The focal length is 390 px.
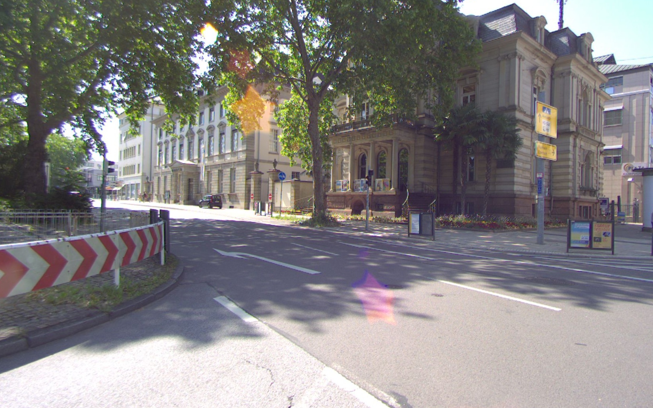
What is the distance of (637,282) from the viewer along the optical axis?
7351mm

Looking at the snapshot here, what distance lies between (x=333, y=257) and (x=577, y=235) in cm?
932

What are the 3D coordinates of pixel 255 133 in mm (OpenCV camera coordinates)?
(-8159, -7768, 44541)

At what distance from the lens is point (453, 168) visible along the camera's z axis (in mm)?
26332

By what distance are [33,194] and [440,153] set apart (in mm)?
24797

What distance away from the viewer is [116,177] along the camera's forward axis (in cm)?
7567

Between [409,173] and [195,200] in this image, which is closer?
[409,173]

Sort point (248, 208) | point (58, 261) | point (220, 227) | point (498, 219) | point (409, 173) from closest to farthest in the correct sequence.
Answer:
point (58, 261) < point (220, 227) < point (498, 219) < point (409, 173) < point (248, 208)

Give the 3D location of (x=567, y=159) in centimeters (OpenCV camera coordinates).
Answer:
(1764, -313, 2822)

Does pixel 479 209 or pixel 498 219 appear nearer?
pixel 498 219

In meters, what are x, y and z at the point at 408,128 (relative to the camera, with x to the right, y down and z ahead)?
(5.94, -5.21, 27.90)

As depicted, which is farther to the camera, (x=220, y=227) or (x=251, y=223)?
(x=251, y=223)

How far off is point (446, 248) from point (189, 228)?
10813 mm

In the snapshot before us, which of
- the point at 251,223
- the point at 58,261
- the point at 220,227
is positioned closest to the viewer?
the point at 58,261

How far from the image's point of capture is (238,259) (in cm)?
964

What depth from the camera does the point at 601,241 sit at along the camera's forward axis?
13312mm

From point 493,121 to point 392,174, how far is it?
714 centimetres

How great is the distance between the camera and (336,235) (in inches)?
608

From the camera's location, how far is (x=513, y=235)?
55.7 feet

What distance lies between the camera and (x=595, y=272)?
8.42 m

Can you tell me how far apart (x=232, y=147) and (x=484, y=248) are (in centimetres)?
3786

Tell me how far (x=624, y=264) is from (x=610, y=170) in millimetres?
44746

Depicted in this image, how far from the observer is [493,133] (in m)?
23.0
